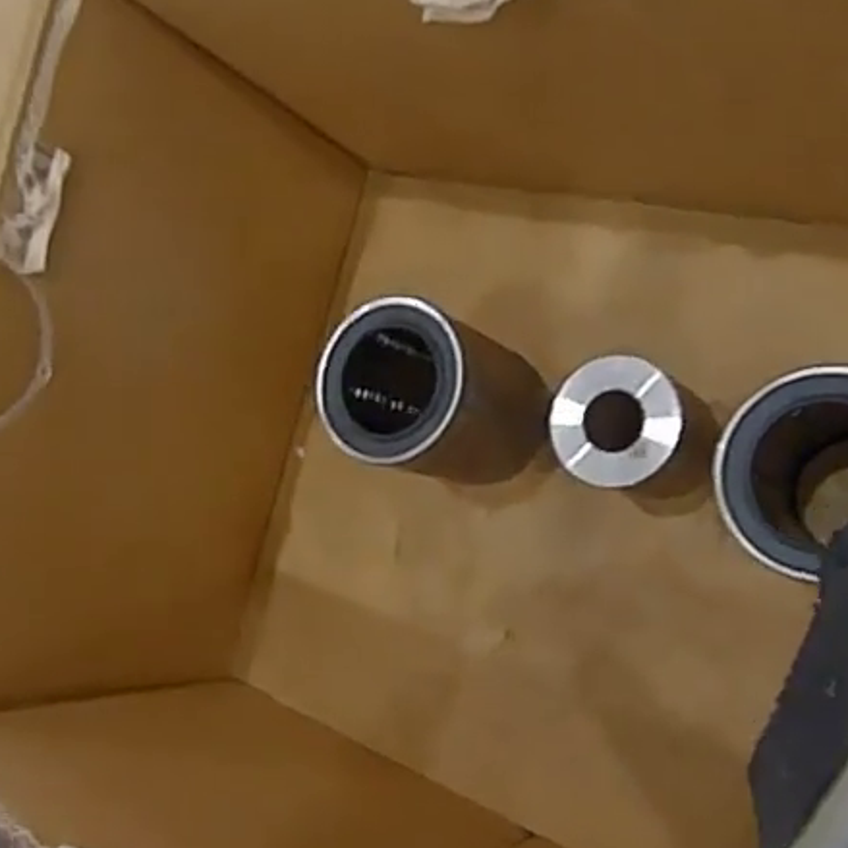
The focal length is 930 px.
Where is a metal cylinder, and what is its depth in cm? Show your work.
Position in the image: (451, 431)
Endpoints: (418, 469), (447, 318)
Apparent size = √((447 − 418)² + (469 − 318)²) = 154 px
Physical size ≈ 4.5 cm
Depth = focal length × physical size / apparent size = 930 × 4.5 / 154 = 27.2 cm
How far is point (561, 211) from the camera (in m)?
0.328
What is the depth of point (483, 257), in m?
0.343
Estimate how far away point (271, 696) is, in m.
0.368
